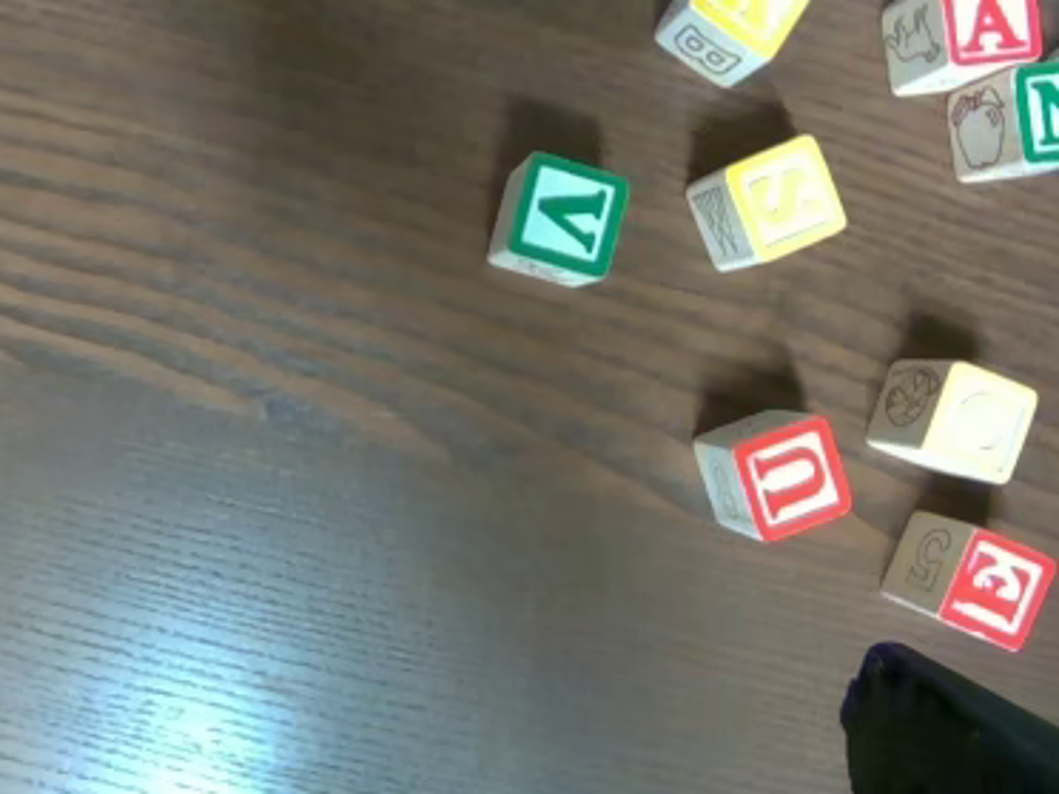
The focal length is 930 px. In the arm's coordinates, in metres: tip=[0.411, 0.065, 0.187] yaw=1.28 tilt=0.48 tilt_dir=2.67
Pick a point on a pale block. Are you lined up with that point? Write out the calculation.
Pale block: pixel (562, 214)
Spot straight below the gripper: (330, 491)
Error right in the image: about 0.062 m
Error up in the image: about 0.081 m
Image right, in the arm's axes = (cos(yaw), sin(yaw)) = (cos(1.28), sin(1.28)) = (0.287, 0.958)
Image up, in the arm's axes = (-sin(yaw), cos(yaw)) = (-0.958, 0.287)
Move = error right * image right + error up * image up = 0.062 * (0.287, 0.958) + 0.081 * (-0.958, 0.287) = (-0.060, 0.083) m
New position = tip + move = (0.411, 0.065) + (-0.060, 0.083) = (0.351, 0.148) m
Distance to move = sqrt((-0.060)^2 + 0.083^2) = 0.102 m
Lined up (within 0.02 m)? 0.102 >= 0.02, so no
